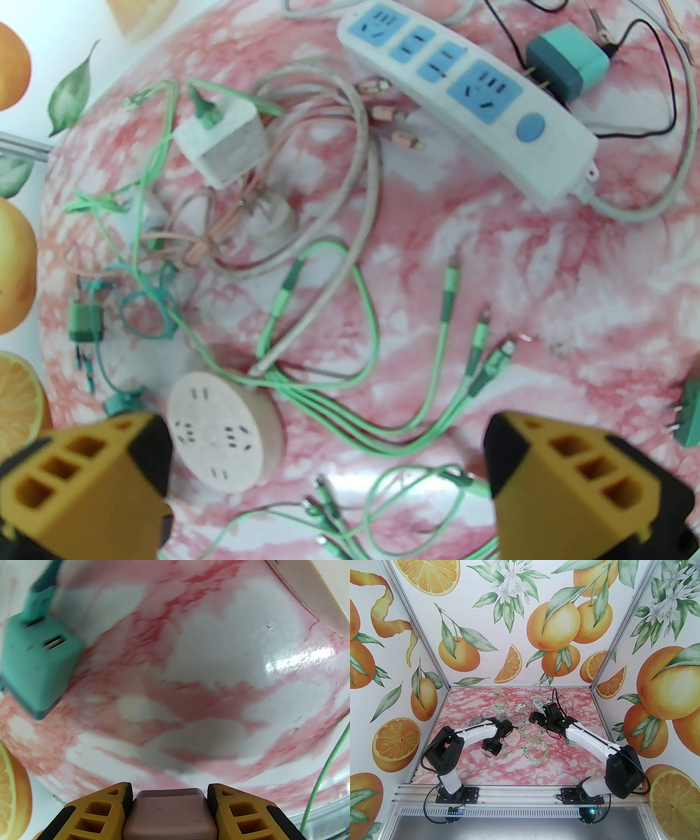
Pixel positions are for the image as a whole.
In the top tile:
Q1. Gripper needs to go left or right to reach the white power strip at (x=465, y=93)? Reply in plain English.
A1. In the photo, the white power strip at (x=465, y=93) is found to the right of the gripper.

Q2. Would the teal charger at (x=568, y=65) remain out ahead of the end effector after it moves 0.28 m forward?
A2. no

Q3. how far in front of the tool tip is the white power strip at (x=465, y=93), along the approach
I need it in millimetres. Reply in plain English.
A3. Projected onto the approach axis, the distance from the fingertips to the white power strip at (x=465, y=93) comes to 143 mm.

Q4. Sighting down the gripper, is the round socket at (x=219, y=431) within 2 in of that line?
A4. no

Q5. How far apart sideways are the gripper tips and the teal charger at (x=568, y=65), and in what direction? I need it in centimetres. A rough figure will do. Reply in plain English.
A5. The lateral offset of the teal charger at (x=568, y=65) from the gripper fingertips is 14 cm right.

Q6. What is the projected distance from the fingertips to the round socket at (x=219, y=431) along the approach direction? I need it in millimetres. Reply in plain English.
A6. Along the gripper's pointing direction, the round socket at (x=219, y=431) lies ahead of the fingertips by 96 mm.

